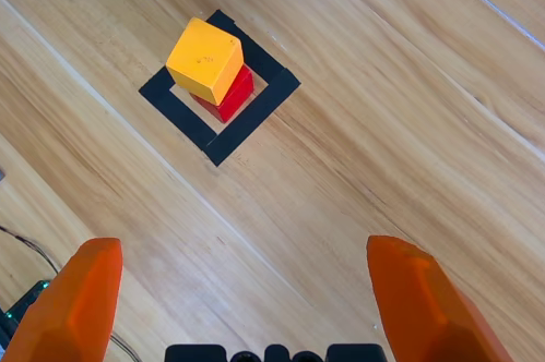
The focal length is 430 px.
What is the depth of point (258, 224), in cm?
36.4
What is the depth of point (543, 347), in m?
0.331
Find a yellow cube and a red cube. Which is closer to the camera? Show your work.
Yellow cube: pixel (204, 61), depth ~ 29.7 cm
Red cube: pixel (241, 88), depth ~ 34.4 cm
Depths: 29.7 < 34.4
Closer to the camera: yellow cube
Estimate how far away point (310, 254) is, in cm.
35.7
